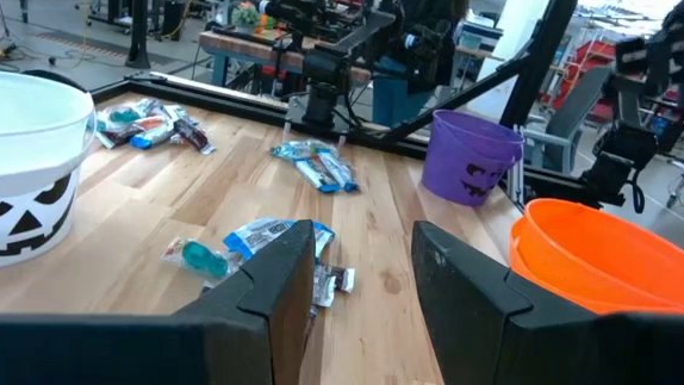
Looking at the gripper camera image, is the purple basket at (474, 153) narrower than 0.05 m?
No
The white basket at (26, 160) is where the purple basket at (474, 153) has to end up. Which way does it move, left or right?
Left
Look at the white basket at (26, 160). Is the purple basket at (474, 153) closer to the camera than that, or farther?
Farther
